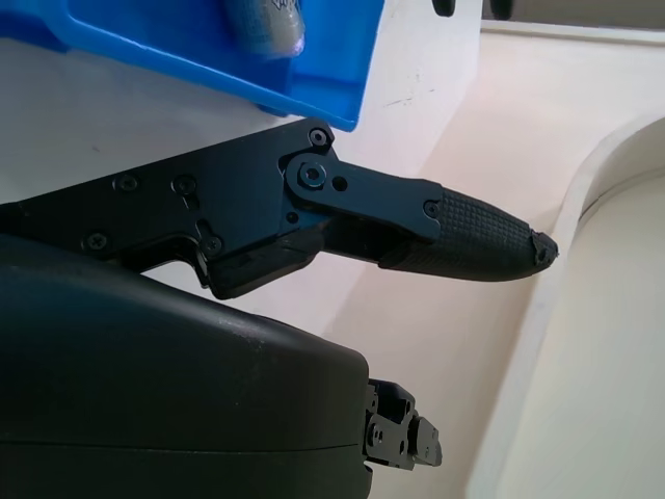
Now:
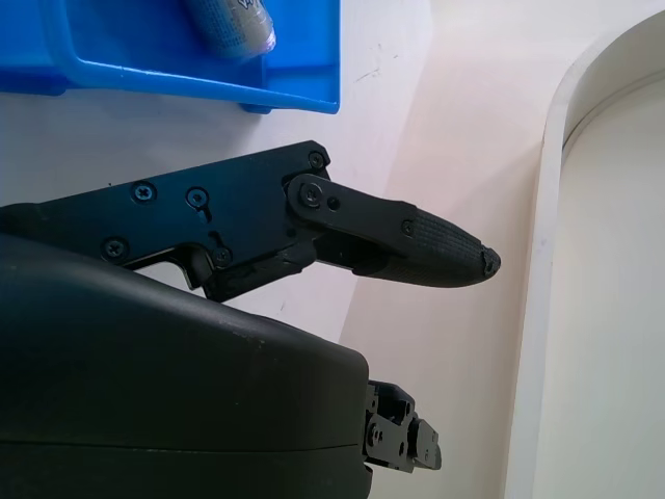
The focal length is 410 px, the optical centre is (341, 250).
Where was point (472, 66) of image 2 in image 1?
[508, 115]
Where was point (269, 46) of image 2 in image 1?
[296, 51]
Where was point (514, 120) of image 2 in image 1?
[539, 177]
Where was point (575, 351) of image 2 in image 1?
[550, 423]
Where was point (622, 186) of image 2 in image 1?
[633, 267]
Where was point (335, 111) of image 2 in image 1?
[350, 129]
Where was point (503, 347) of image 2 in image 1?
[478, 402]
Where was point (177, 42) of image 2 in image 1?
[203, 27]
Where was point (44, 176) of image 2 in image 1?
[29, 129]
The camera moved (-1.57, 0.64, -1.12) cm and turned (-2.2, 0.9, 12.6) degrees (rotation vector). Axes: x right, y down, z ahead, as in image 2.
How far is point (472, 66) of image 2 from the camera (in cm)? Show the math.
In image 1: (508, 115)
Lens distortion: small
Without the rotation = (508, 115) rotated by (2.2, -0.9, -12.6) degrees = (468, 65)
Disparity in x = 468 - 472 = -4 px, too small to triangulate
Depth by eye ≈ 107.0 cm
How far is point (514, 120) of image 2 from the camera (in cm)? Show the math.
In image 1: (539, 177)
Lens distortion: small
Without the rotation = (539, 177) rotated by (2.2, -0.9, -12.6) degrees = (511, 120)
Disparity in x = 511 - 514 = -3 px, too small to triangulate
Depth by eye ≈ 98.9 cm
